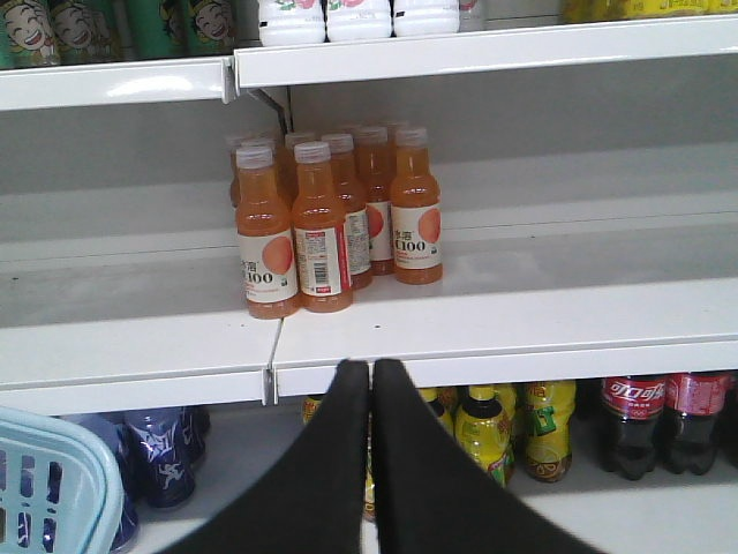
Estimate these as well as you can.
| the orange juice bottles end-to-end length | 7.9 inches. |
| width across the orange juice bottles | 2.3 inches. |
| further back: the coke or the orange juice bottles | The coke. |
